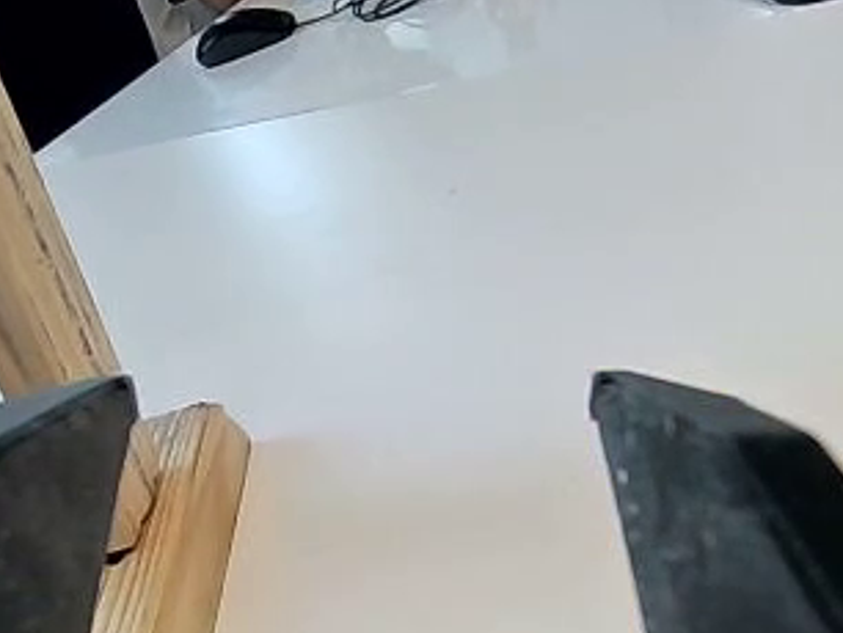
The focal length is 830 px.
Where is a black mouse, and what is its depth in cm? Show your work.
Pixel: (246, 31)
Edge pixels: (197, 50), (289, 14)
Span in pixels = √((289 − 197)² + (50 − 14)²) = 99 px
True span ≈ 9.7 cm
Depth = focal length × true span / span in pixels = 830 × 9.7 / 99 = 81.3 cm
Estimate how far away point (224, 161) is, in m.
0.575
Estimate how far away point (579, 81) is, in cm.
43.5
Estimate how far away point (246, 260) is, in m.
0.427
